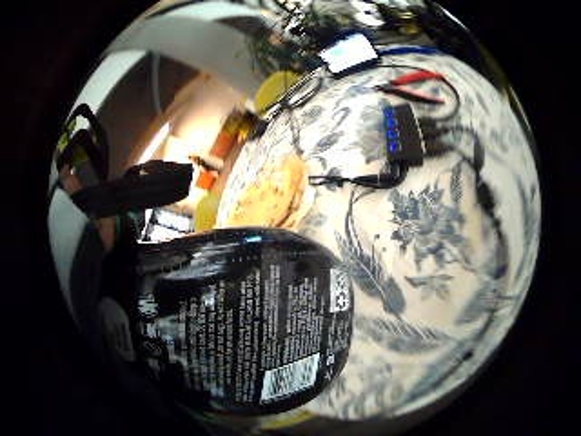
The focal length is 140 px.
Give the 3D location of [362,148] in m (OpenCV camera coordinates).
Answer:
(0.088, -0.082, 0.160)

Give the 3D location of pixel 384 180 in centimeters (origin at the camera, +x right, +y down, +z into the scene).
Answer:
(9.0, -3.0, 12.2)

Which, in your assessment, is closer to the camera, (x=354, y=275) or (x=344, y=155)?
(x=354, y=275)

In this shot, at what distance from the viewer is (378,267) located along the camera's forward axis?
0.365 ft

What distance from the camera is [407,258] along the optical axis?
9.5 cm

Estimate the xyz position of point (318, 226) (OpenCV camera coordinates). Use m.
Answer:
(0.031, 0.021, 0.176)

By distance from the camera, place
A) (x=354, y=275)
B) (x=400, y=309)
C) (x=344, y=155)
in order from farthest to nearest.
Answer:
(x=344, y=155)
(x=354, y=275)
(x=400, y=309)

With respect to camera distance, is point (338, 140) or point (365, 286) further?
point (338, 140)

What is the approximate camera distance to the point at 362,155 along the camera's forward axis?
157 mm

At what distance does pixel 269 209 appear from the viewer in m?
0.22

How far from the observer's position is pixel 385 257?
110mm

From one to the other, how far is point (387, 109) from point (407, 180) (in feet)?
0.34

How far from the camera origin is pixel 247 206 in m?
0.27

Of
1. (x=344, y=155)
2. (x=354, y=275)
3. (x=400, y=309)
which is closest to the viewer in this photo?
(x=400, y=309)

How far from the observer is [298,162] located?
180mm

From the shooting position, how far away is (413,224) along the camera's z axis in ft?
0.33

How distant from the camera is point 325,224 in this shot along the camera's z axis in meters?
0.17

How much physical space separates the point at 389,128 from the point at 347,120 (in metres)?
0.09

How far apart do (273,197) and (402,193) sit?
183 mm

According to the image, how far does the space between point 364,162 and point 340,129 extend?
0.08m

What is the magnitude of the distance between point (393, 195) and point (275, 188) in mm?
175

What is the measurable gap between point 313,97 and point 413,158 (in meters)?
0.32

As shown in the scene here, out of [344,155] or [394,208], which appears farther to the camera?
[344,155]
